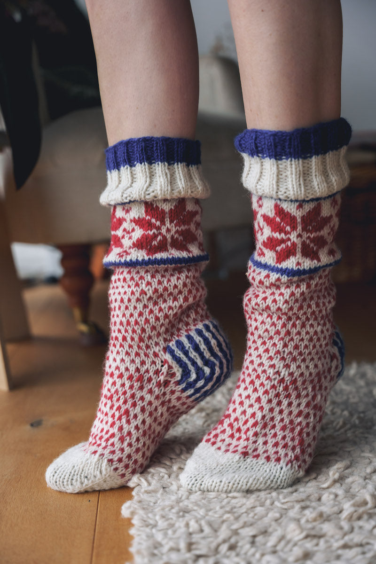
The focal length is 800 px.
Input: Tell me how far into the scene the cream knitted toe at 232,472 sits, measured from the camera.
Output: approx. 0.765 m
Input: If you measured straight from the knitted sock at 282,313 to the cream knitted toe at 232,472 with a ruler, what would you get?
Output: approx. 0.160 m
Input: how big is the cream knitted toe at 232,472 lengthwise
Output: approx. 0.114 m
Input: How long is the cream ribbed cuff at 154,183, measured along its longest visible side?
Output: approx. 0.097 m
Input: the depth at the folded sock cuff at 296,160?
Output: approx. 0.736 m
